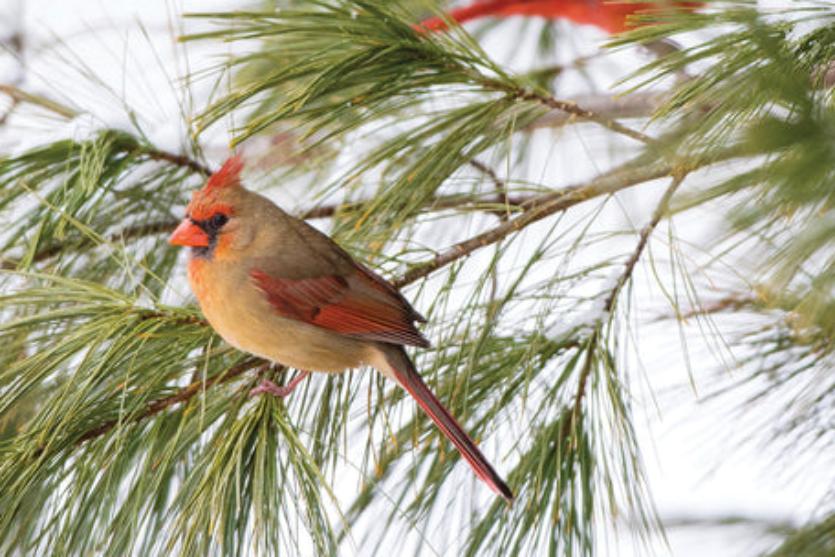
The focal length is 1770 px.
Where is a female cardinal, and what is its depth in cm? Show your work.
Pixel: (301, 299)
Edge pixels: (187, 207), (509, 490)
Span in the image = sqrt((509 - 187)^2 + (490 - 207)^2) = 429 px
True span: about 19.5 cm
Distance from the camera = focal length * true span / span in the image = 1770 * 19.5 / 429 = 80.5 cm
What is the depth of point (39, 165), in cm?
84.2
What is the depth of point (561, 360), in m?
0.830
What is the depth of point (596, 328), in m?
0.813
